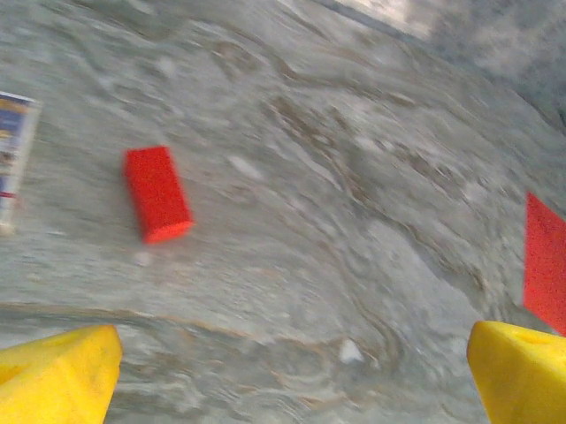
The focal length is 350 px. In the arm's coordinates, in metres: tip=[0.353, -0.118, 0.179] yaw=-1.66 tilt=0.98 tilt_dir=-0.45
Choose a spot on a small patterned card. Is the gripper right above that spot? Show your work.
Small patterned card: pixel (13, 155)
Going straight down, the gripper lands at: (175, 362)
Offset right in the picture ≈ -0.115 m
Offset up in the picture ≈ 0.112 m
Picture right, in the arm's axes = (cos(yaw), sin(yaw)) = (cos(-1.66), sin(-1.66)) = (-0.089, -0.996)
Picture up, in the arm's axes = (-sin(yaw), cos(yaw)) = (0.996, -0.089)
Move = offset right · picture right + offset up · picture up = -0.115 · (-0.089, -0.996) + 0.112 · (0.996, -0.089) = (0.122, 0.105) m
New position = tip + move = (0.353, -0.118) + (0.122, 0.105) = (0.475, -0.013) m
Length of the move = √(0.122² + 0.105²) = 0.161 m
Lined up (within 0.02 m)? 0.161 ≥ 0.02, so no
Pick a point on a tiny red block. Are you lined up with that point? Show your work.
Tiny red block: pixel (158, 192)
Going straight down, the gripper lands at: (175, 362)
Offset right in the picture ≈ -0.031 m
Offset up in the picture ≈ 0.103 m
Picture right, in the arm's axes = (cos(yaw), sin(yaw)) = (cos(-1.66), sin(-1.66)) = (-0.089, -0.996)
Picture up, in the arm's axes = (-sin(yaw), cos(yaw)) = (0.996, -0.089)
Move = offset right · picture right + offset up · picture up = -0.031 · (-0.089, -0.996) + 0.103 · (0.996, -0.089) = (0.105, 0.022) m
New position = tip + move = (0.353, -0.118) + (0.105, 0.022) = (0.458, -0.096) m
Length of the move = √(0.105² + 0.022²) = 0.107 m
Lined up (within 0.02 m)? 0.107 ≥ 0.02, so no
